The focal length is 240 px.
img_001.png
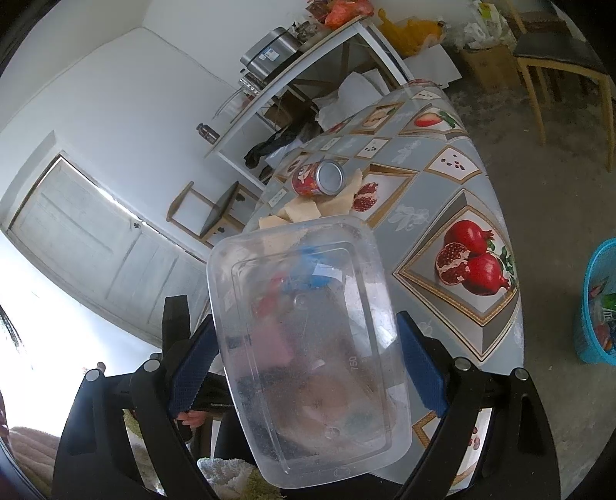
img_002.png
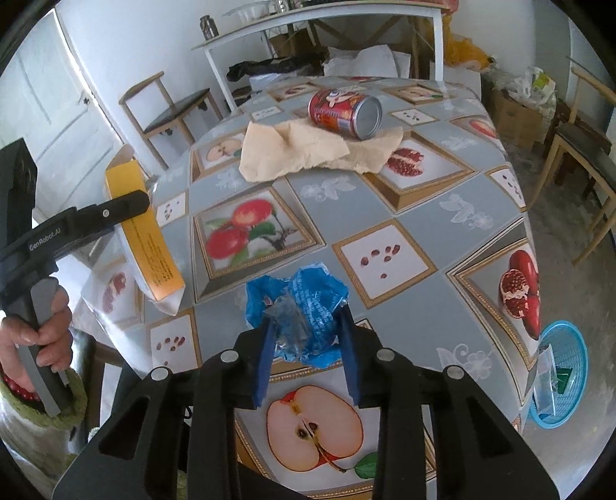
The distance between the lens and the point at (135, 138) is 1187 mm.
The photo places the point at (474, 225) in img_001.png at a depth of 190 mm.
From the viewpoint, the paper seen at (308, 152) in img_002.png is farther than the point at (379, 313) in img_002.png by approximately 103 mm.
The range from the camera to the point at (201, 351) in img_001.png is 87 mm.
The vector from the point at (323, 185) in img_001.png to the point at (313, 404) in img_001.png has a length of 351 mm.
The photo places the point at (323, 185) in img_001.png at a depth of 388 mm.
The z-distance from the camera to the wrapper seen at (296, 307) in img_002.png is 112 mm.
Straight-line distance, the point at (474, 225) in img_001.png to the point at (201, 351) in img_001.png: 246 mm.
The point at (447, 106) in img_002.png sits 328 mm from the camera.
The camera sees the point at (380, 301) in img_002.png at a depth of 171 mm.
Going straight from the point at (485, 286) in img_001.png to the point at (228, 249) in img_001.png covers 196 mm.
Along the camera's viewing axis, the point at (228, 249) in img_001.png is 107 mm out.
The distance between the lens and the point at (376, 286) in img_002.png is 178 mm.
